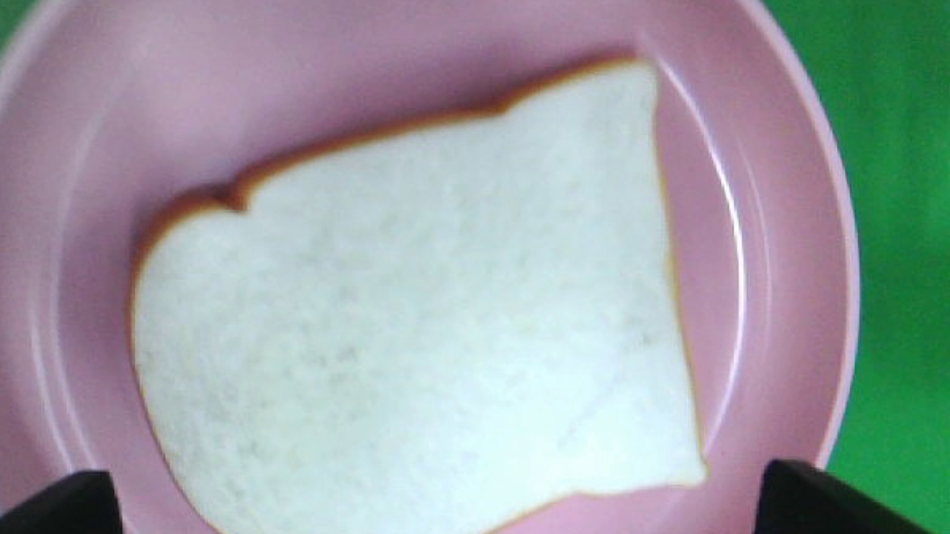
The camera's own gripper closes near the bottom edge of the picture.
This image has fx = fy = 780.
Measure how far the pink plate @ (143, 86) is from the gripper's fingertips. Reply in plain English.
Close to 11.5cm.
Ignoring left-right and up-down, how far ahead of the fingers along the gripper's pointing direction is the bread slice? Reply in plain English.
7.0cm from the fingertips.
